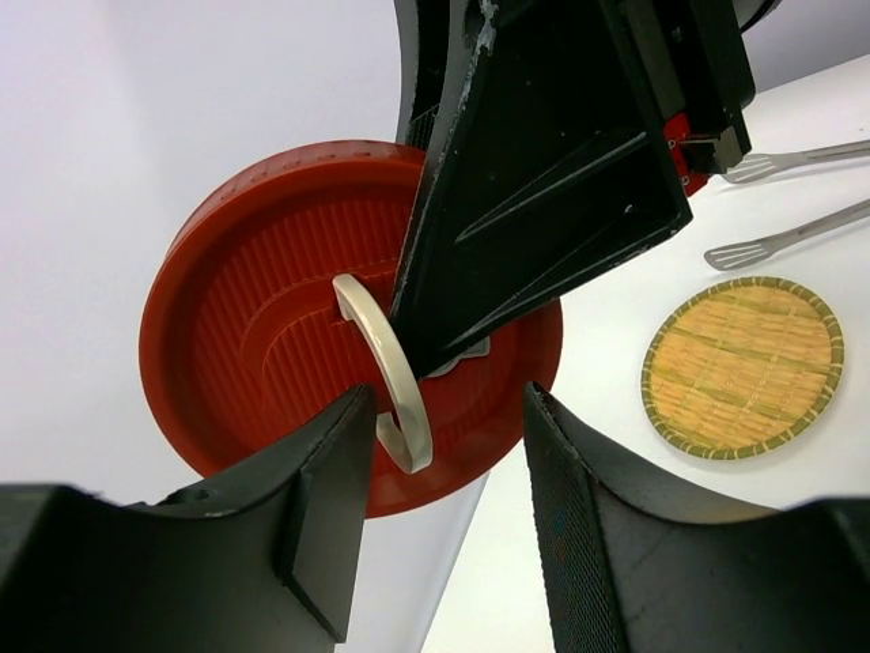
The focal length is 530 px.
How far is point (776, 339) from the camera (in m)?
0.459
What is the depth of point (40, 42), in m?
0.473
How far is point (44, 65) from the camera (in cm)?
47.4
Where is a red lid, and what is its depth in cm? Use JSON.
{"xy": [249, 347], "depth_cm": 13.7}
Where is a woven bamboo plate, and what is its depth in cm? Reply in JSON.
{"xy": [744, 366], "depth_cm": 47.4}
